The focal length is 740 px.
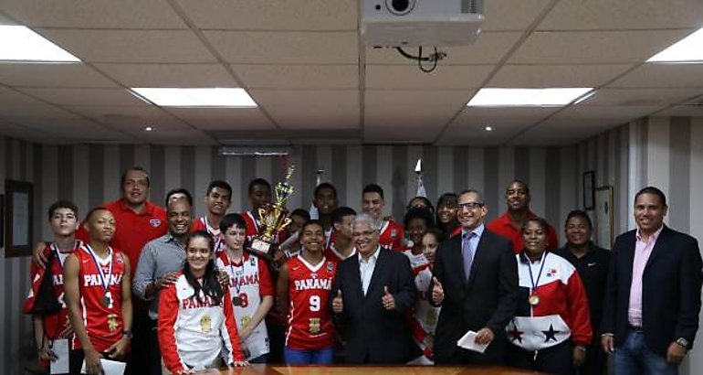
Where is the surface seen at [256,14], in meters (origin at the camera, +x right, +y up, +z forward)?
(-0.40, 0.73, 3.11)

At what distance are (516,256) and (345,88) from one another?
60.1 inches

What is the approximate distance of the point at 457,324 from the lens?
4.41 meters

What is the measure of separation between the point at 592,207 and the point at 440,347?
3635 millimetres

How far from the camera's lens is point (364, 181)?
8398 mm

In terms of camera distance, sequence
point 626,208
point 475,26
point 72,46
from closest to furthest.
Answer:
point 475,26, point 72,46, point 626,208

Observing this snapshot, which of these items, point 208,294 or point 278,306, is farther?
point 278,306

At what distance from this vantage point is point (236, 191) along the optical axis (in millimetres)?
8375

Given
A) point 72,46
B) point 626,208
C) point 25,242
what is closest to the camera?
point 72,46

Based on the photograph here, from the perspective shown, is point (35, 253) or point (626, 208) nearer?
point (35, 253)

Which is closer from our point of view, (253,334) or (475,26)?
(475,26)

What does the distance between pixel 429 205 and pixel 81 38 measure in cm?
385

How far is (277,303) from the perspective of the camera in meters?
5.18

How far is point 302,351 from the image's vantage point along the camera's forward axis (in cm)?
489

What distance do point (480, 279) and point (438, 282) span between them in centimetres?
25

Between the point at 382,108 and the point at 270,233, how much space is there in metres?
1.28

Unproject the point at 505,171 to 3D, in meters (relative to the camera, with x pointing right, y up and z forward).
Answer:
(1.76, 0.18, 8.41)

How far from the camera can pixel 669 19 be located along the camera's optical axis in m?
3.17

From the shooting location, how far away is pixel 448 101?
5.34 m

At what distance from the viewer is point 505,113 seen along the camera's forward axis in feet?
19.4

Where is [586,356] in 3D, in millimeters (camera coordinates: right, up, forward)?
(1603, -1148, 5016)

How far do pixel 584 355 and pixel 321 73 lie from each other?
243 cm

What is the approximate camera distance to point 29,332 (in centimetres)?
761
